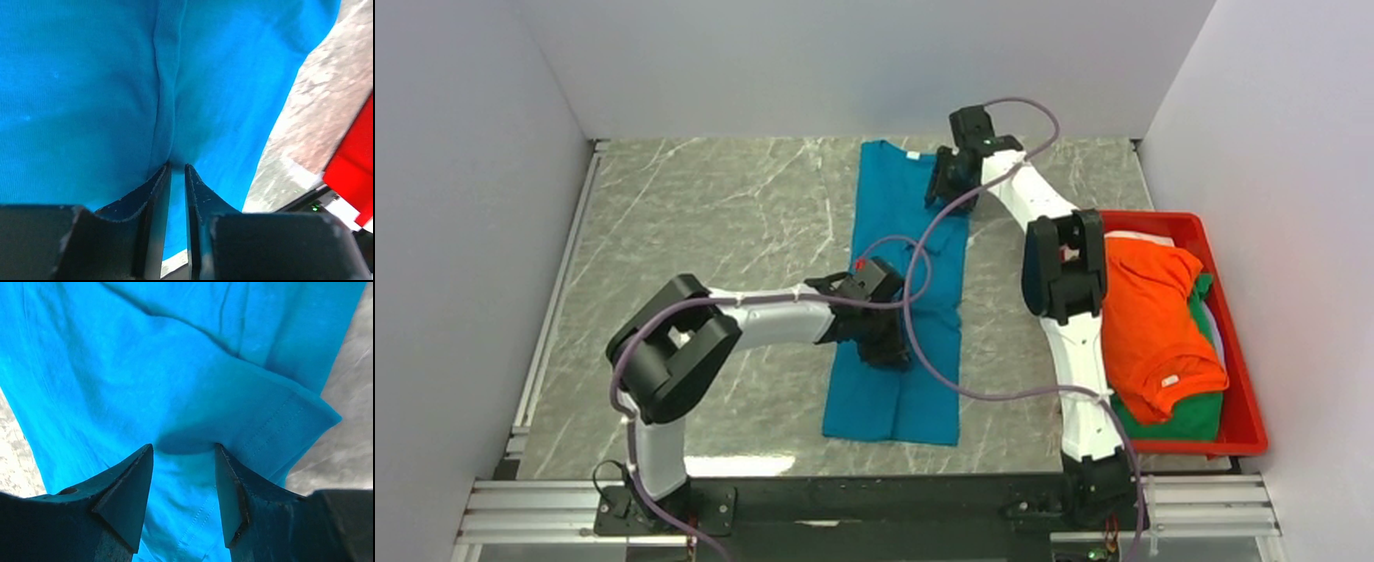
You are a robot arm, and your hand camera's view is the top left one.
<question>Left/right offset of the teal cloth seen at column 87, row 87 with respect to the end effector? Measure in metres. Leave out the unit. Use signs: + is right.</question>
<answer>-0.036</answer>
